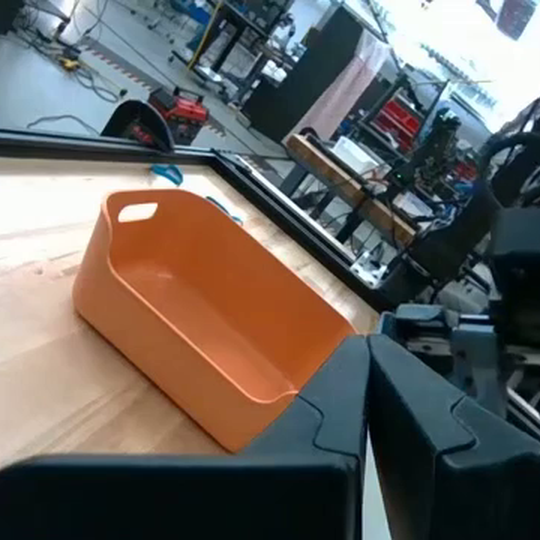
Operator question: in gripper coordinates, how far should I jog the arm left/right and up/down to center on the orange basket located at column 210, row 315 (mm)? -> In the gripper's own frame, pointing the fingers straight at the orange basket located at column 210, row 315 calls for a shift of 114 mm to the left and 127 mm down.
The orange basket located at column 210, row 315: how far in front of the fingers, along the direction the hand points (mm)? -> Projected onto the approach axis, the distance from the fingertips to the orange basket located at column 210, row 315 comes to 298 mm.
